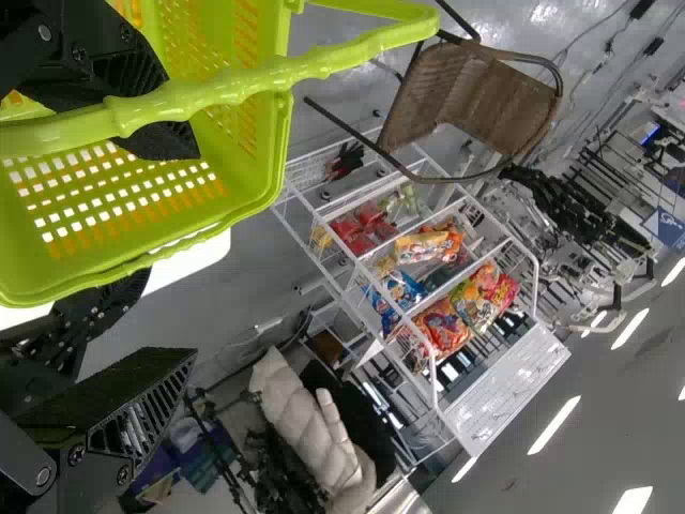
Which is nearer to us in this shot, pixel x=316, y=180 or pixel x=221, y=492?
Pixel x=316, y=180.

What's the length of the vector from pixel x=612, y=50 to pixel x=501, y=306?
Approx. 3.5 m.

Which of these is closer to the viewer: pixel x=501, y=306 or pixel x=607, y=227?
Pixel x=501, y=306.

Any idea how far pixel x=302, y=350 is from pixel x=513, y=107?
Approx. 3.0 m.

